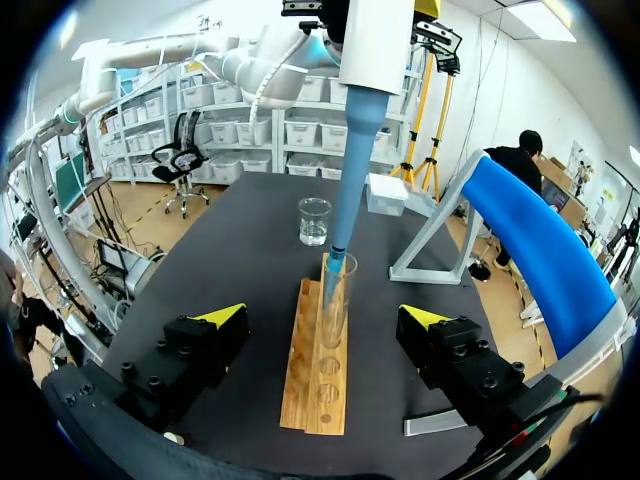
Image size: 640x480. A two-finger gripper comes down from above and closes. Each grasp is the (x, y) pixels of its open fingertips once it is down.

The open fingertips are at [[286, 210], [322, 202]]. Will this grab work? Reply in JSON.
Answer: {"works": false, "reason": "misses"}

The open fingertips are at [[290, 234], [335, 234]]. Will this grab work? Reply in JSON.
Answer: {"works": false, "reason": "misses"}

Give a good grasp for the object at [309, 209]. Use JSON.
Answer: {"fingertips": [[293, 216], [334, 219]]}

